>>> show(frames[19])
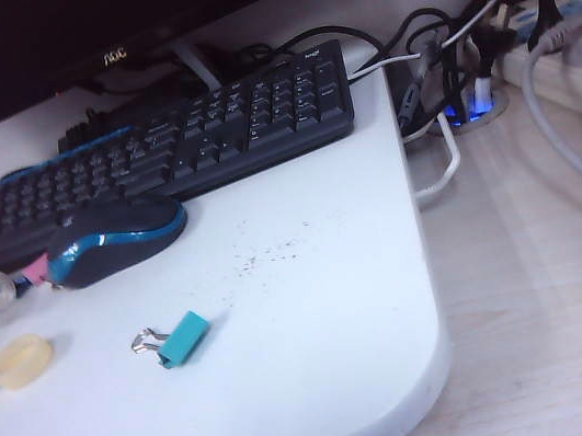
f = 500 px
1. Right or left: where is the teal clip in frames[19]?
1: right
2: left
2
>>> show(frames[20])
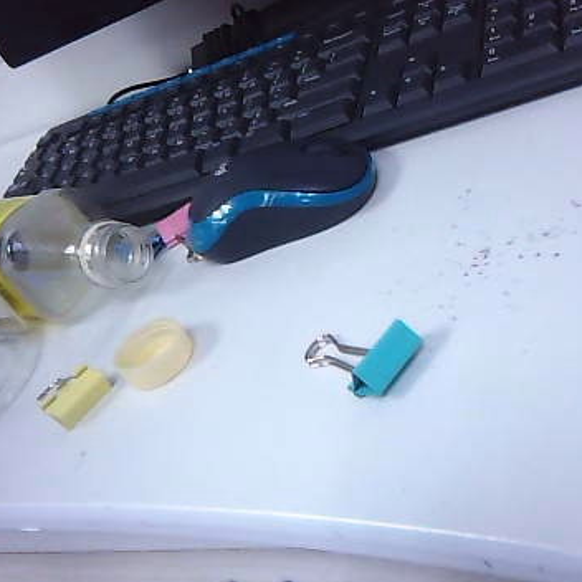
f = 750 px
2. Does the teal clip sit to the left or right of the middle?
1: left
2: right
2
